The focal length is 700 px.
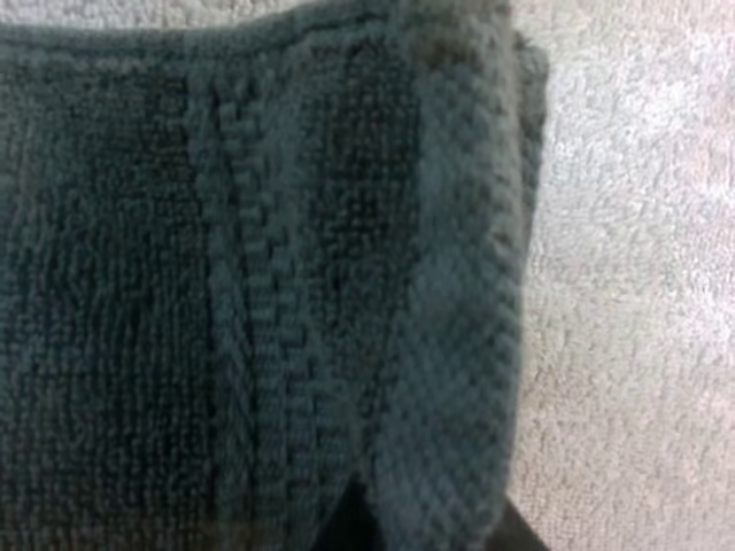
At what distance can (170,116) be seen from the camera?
137 millimetres

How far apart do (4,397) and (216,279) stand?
0.045 meters

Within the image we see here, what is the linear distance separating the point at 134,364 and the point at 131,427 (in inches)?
0.48

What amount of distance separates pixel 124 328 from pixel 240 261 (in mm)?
26

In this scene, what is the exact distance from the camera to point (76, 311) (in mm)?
135

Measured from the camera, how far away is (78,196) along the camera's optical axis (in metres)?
0.136

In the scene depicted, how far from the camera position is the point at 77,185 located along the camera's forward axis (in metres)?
0.137

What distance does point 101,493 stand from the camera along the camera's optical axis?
0.136m

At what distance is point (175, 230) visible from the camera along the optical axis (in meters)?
0.138

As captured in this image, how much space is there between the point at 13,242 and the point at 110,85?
3.6cm

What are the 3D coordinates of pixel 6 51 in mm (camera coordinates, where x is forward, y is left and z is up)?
(138, 73, 46)

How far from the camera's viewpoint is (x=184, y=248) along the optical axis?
13.7cm

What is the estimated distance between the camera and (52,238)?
0.444 feet

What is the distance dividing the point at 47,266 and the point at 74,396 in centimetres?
2.5

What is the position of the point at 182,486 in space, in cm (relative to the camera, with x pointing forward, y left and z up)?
(13.8, 3.8, -3.9)

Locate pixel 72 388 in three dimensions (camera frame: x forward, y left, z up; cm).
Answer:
(13.5, 5.8, -2.0)

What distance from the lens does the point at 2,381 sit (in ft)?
0.435
